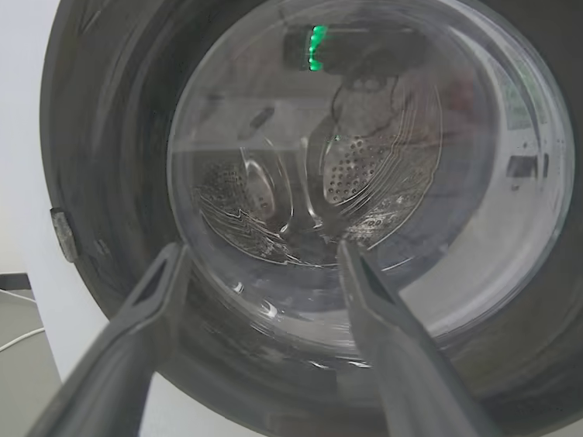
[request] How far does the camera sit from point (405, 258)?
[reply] Depth: 44.2 cm.
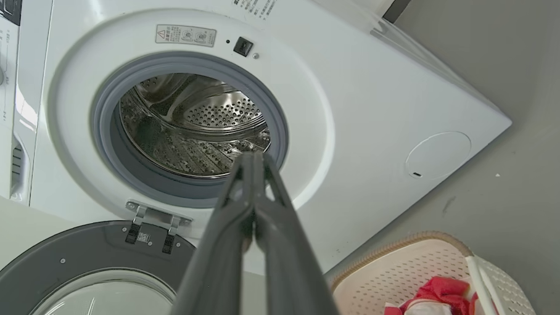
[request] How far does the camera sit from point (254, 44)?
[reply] Depth: 42.3 cm.
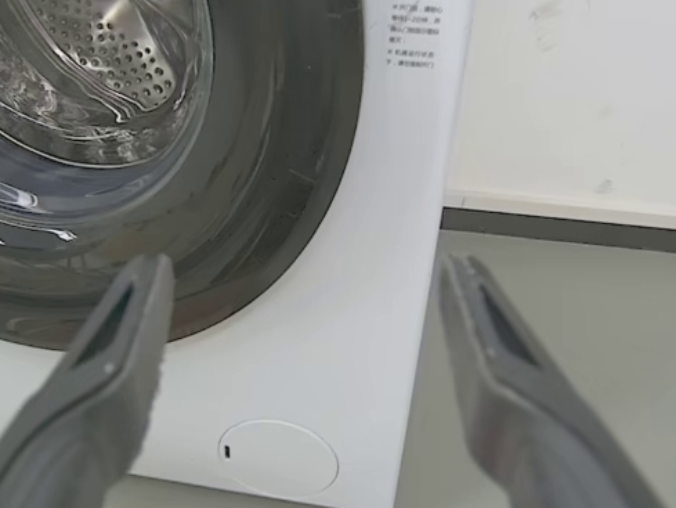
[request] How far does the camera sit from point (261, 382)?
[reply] Depth: 59.1 cm.
